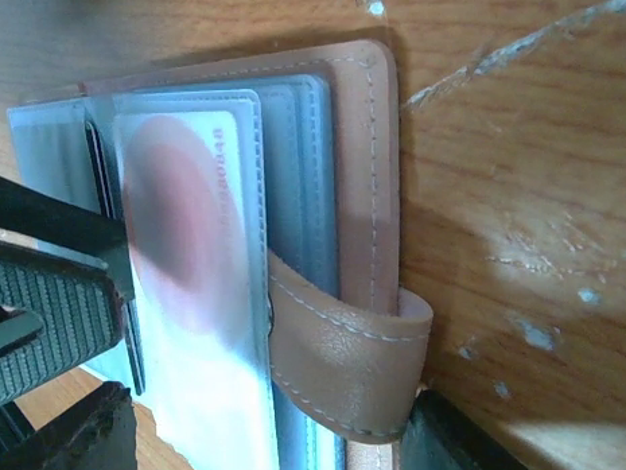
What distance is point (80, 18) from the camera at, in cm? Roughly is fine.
15 cm.
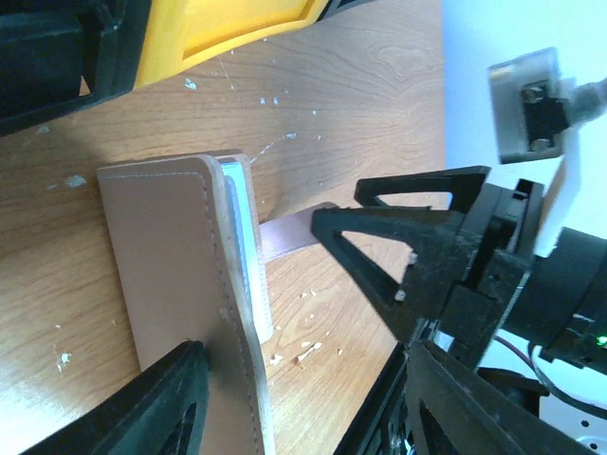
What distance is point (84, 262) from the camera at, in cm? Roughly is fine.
13 cm.
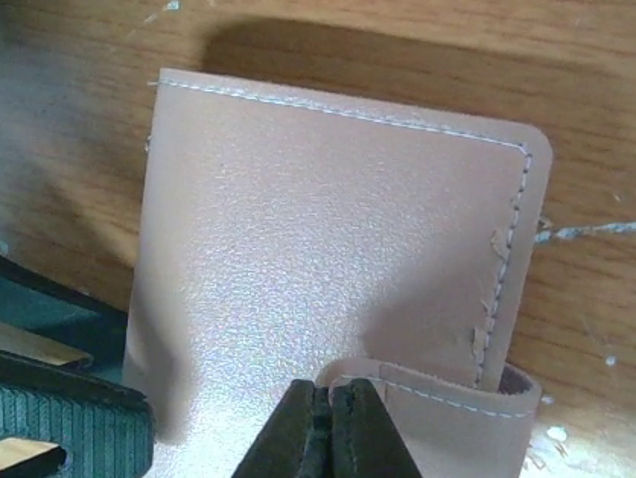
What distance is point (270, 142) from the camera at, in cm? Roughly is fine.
10 cm.
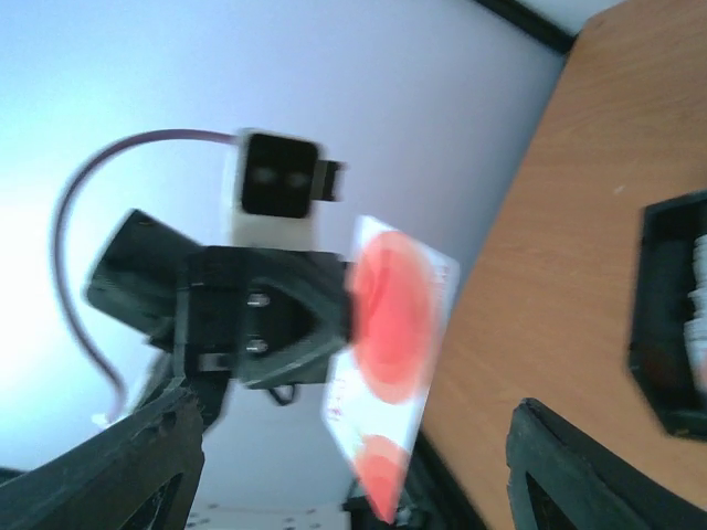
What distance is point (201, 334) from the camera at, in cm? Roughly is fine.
21 cm.
